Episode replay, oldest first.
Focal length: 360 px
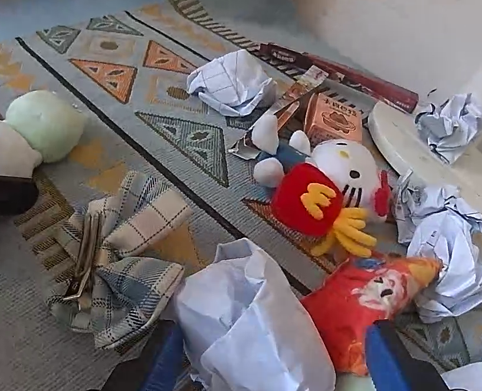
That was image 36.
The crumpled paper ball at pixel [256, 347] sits 0.101 metres from the camera.
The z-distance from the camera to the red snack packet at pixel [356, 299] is 0.141 metres.
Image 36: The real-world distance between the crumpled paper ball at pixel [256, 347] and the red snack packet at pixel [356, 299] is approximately 0.059 metres.
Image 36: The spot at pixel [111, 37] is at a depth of 0.315 metres.
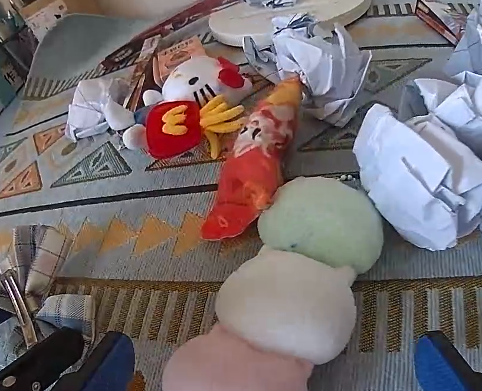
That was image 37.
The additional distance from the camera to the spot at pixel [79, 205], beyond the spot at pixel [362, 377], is 0.123 metres.
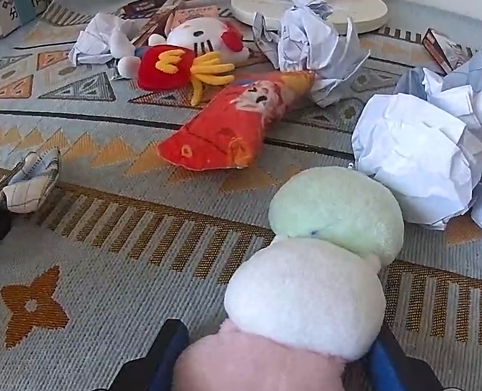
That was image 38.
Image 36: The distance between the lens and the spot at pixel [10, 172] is 0.158 metres.
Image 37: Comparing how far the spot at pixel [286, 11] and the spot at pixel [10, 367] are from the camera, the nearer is the spot at pixel [10, 367].
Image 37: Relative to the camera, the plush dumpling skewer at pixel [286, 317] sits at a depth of 0.113 metres.
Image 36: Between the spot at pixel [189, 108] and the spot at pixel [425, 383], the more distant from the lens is the spot at pixel [189, 108].
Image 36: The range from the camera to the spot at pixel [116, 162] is 0.205 metres.
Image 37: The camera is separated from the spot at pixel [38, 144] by 0.335 metres.
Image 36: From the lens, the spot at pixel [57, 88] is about 0.241 metres away.
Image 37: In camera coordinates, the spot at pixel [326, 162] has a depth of 0.188 metres.
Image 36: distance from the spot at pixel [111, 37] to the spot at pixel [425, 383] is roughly 0.360 metres
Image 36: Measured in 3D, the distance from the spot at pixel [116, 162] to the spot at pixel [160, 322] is 0.123 metres.
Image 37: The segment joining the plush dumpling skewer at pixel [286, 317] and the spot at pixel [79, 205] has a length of 0.184 metres.
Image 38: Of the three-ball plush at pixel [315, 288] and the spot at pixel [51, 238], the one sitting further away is the spot at pixel [51, 238].
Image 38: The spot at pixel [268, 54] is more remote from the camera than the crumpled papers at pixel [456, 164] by 0.131 metres.
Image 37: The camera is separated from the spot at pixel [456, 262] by 0.130 metres.
